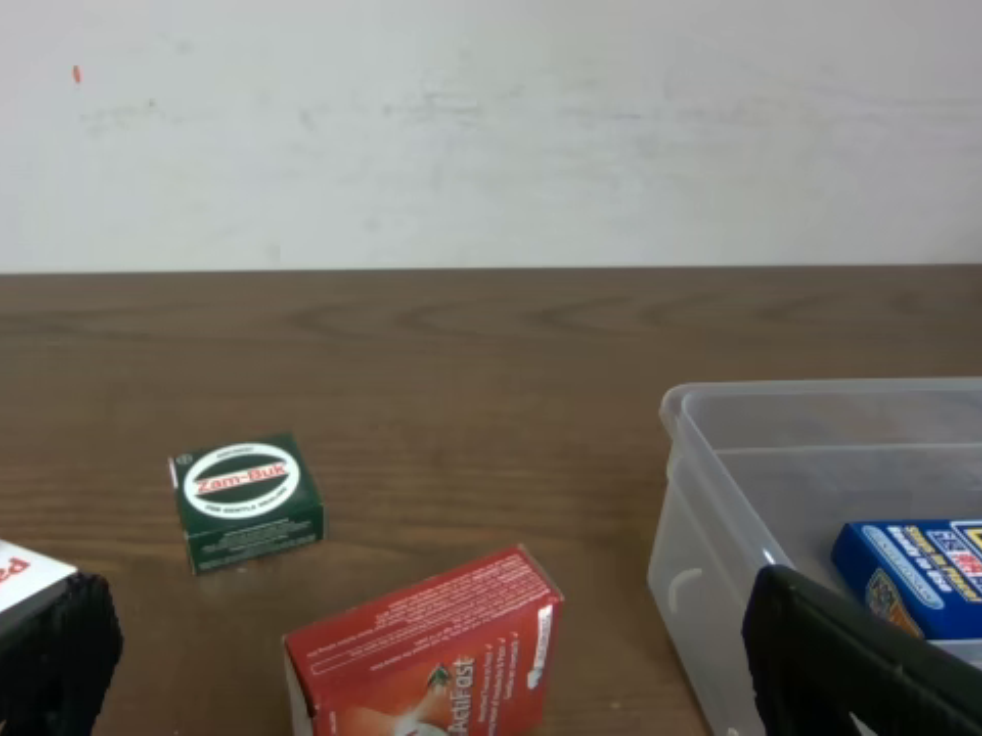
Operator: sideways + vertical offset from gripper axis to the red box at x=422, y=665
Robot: 0.002 m right, 0.092 m down.
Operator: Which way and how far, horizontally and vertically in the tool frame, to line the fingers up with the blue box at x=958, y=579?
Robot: 0.225 m right, 0.126 m down.
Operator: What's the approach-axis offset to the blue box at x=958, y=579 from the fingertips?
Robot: Approx. 0.137 m.
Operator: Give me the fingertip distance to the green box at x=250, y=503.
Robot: Approx. 0.233 m.
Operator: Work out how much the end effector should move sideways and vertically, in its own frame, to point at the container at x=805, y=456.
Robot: 0.169 m right, 0.088 m down.
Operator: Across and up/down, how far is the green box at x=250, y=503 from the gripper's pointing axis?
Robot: 0.078 m left, 0.123 m down.
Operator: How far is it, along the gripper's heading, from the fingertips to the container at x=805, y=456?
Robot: Approx. 0.170 m.
